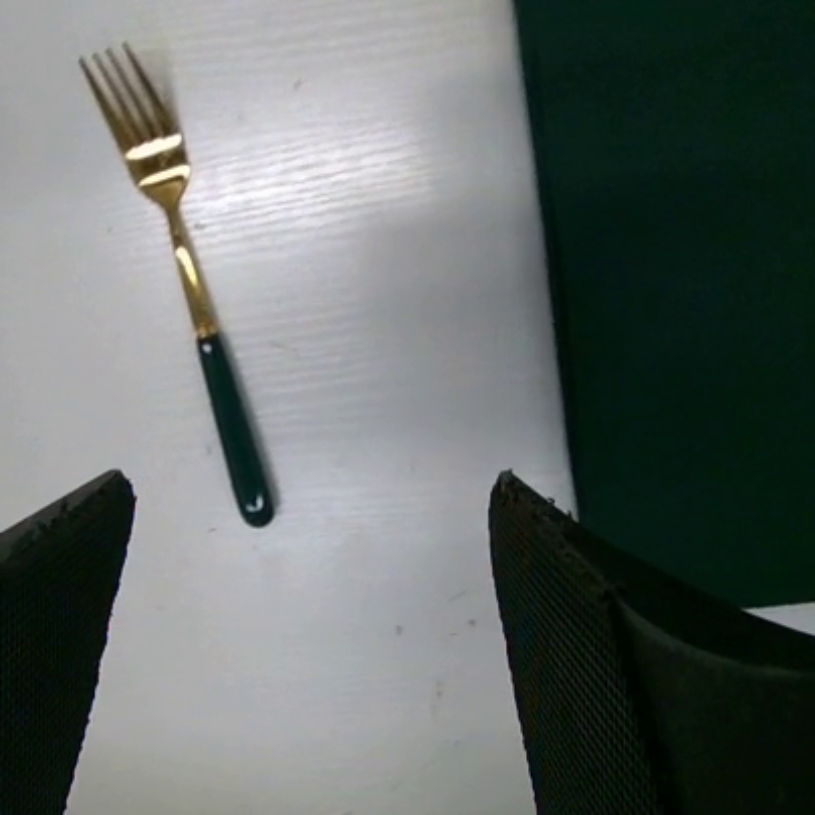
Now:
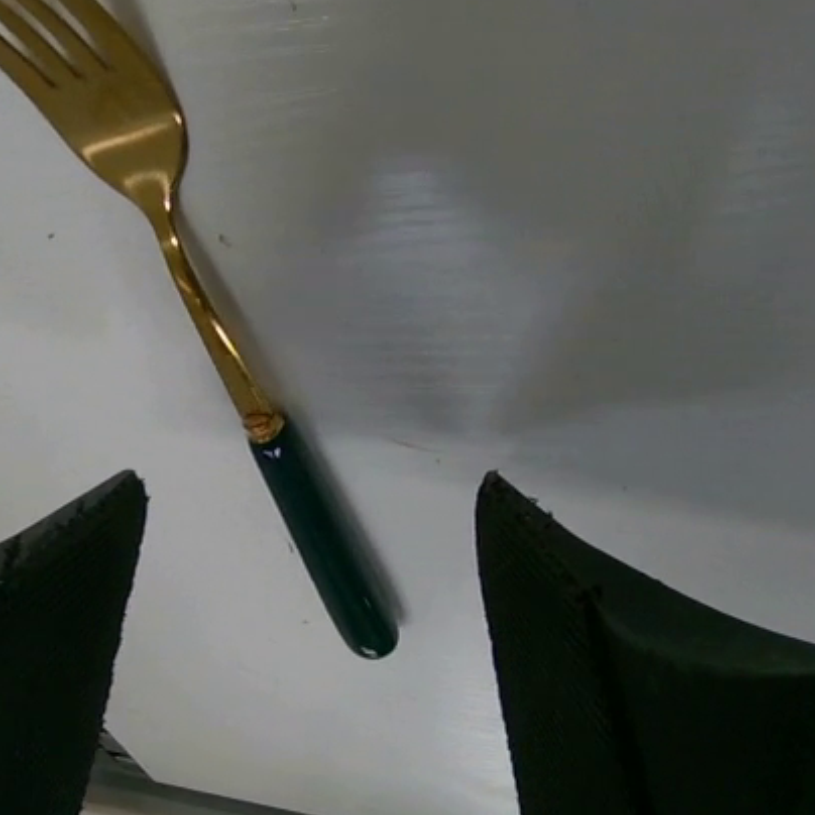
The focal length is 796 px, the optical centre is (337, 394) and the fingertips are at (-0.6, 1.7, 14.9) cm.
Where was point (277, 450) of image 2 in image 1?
[209, 347]
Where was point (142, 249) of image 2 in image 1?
[157, 235]
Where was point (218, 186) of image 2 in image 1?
[201, 198]
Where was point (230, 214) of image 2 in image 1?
[206, 215]
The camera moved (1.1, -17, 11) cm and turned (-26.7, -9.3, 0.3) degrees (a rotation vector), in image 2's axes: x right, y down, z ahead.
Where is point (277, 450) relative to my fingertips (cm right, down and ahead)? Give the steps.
Same point in image 1: (209, 347)
Lens distortion: small
With the camera's turn undone = (209, 347) rotated by (26.7, 9.3, -0.3) degrees = (331, -64)
Parallax in y = -64 - 450 = -514 px
Pixels from centre = -64 - 394 = -458 px
Depth = (focal length * move down - pixels from centre * move ahead) / parallax = (796 * (-17) - (-458) * 11) / (-514) = (-13532 - (-5038)) / (-514) = -8494 / (-514) = 16.5 cm
Right of the camera = (x - centre x) * depth / focal length = (277 - 337) * 16.5 / 796 = -1.2 cm
Down from the camera = (y - centre y) * depth / focal length = (450 - 394) * 16.5 / 796 = 1.2 cm
From the fingertips = (right, down, depth) - fingertips = (-1.2, 1.2, 16.5) - (-0.6, 1.7, 14.9) = (-0.6, -0.5, 1.6) cm
Would the fingertips close on that exact spot? maybe
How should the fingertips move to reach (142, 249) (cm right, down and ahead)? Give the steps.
Same point in image 1: (157, 235)
Lens distortion: small
With the camera's turn undone = (157, 235) rotated by (26.7, 9.3, -0.3) degrees = (263, -216)
Parallax in y = -216 - 249 = -465 px
Pixels from centre = -216 - 394 = -610 px
Depth = (focal length * move down - pixels from centre * move ahead) / parallax = (796 * (-17) - (-610) * 11) / (-465) = (-13532 - (-6710)) / (-465) = -6822 / (-465) = 14.7 cm
Right of the camera = (x - centre x) * depth / focal length = (142 - 337) * 14.7 / 796 = -3.6 cm
Down from the camera = (y - centre y) * depth / focal length = (249 - 394) * 14.7 / 796 = -2.7 cm
From the fingertips = (right, down, depth) - fingertips = (-3.6, -2.7, 14.7) - (-0.6, 1.7, 14.9) = (-3.0, -4.4, -0.2) cm
Would the fingertips close on that exact spot? no
